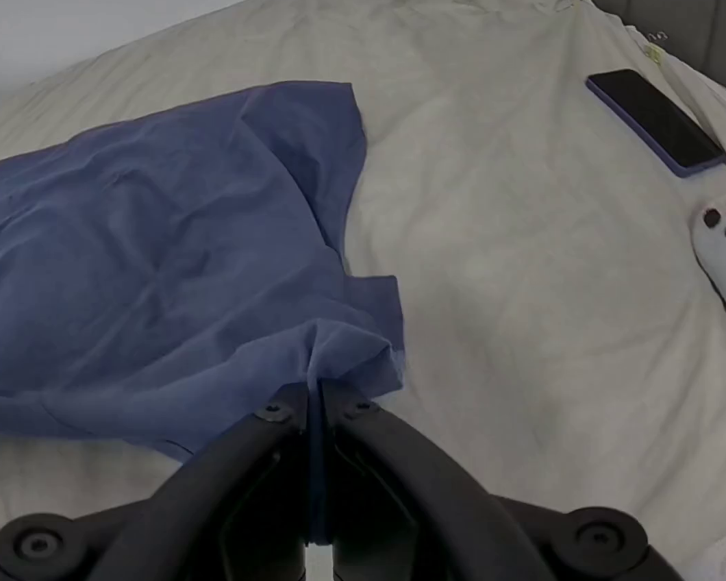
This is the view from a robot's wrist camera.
What's the distance from my viewpoint to pixel (311, 20) (centimeters)? Digits only.
55.6
Camera-to-pixel (338, 205) range (centimeters)? Digits only.
28.5
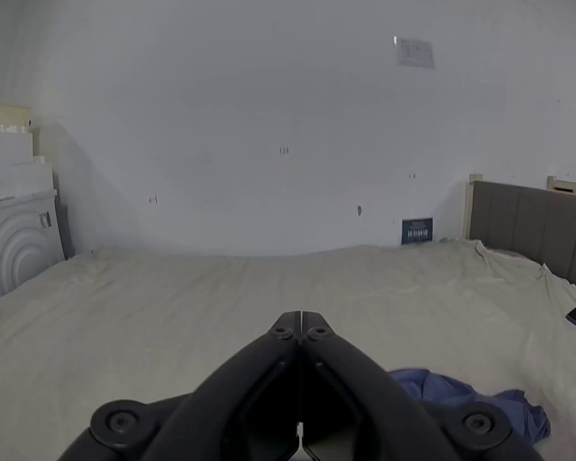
What's the distance from my viewpoint to pixel (317, 155) (centimeters)? Digits only.
110.8
Camera-to-pixel (433, 31) range (centimeters)? Digits only.
93.8
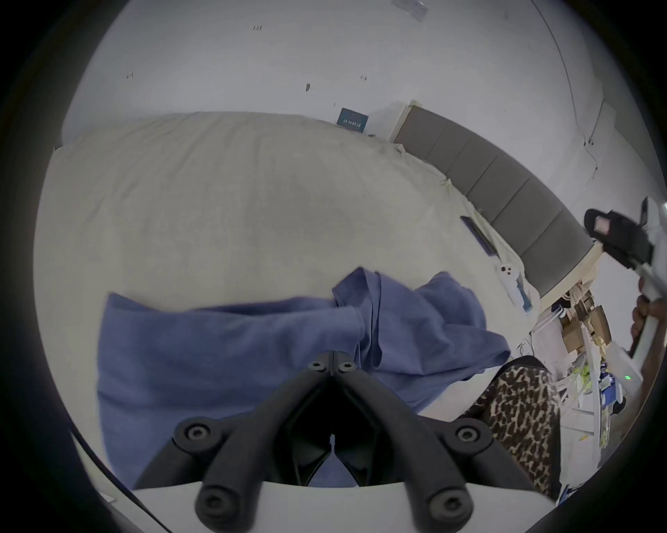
What's the distance from my viewpoint to pixel (231, 169) (centimeters)? Digits only.
29.0
Camera-to-pixel (460, 179) range (centimeters)? Digits only.
66.3
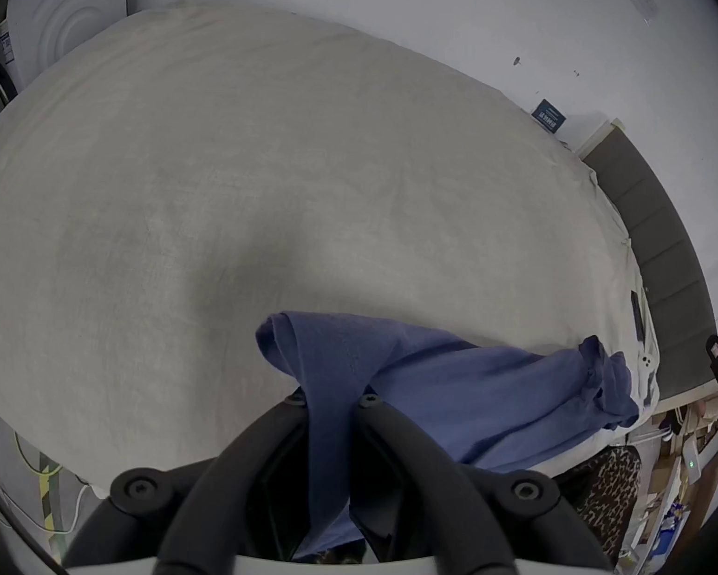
What's the distance from my viewpoint to pixel (442, 217) (centimeters)? Digits only.
30.5
Camera-to-pixel (363, 206) range (centimeters)? Digits only.
26.7
